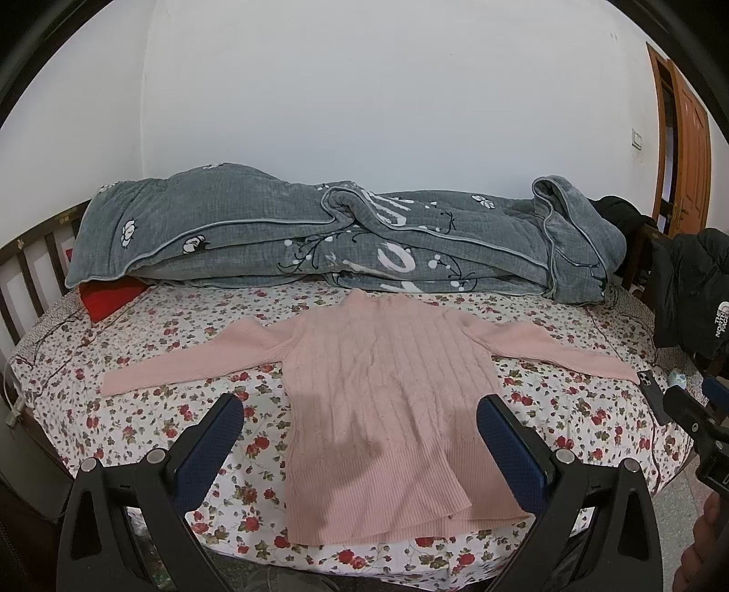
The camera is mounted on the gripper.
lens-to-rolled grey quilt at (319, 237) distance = 67 cm
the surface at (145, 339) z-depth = 50 cm
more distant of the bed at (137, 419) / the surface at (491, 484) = the bed at (137, 419)
